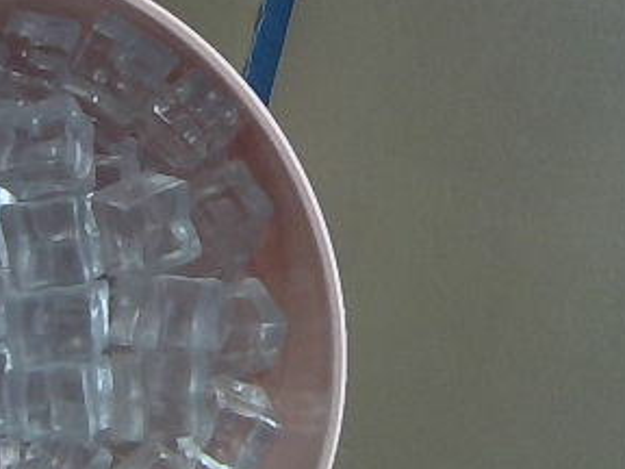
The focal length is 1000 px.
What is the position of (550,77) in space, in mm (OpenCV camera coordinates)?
(79, -52, 331)

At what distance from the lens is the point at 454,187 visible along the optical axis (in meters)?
0.336

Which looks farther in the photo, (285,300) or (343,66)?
(343,66)

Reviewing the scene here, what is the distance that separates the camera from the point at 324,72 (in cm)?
33.2

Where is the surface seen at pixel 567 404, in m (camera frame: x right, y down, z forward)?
(0.085, 0.057, 0.345)

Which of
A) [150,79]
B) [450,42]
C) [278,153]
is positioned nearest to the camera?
[278,153]

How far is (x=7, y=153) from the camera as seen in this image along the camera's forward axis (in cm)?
27.6

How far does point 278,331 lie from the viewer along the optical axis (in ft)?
0.974

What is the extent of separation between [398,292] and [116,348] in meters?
0.101

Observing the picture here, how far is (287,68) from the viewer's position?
33.1 cm

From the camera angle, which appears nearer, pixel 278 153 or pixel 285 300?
pixel 278 153

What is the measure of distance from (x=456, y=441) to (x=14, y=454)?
14.3 centimetres

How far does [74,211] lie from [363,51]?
0.372 ft

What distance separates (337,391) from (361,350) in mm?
92

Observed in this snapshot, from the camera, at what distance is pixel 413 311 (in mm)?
341

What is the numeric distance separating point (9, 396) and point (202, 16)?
0.440 ft

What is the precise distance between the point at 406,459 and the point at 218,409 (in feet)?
0.273

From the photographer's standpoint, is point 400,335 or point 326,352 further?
point 400,335

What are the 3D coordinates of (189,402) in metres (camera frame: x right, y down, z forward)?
(-0.035, 0.047, 0.291)

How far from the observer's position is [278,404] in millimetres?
295

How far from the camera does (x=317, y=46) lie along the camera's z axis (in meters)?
0.330

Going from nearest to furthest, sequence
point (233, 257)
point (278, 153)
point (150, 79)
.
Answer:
1. point (278, 153)
2. point (150, 79)
3. point (233, 257)

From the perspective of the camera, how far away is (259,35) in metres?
0.330
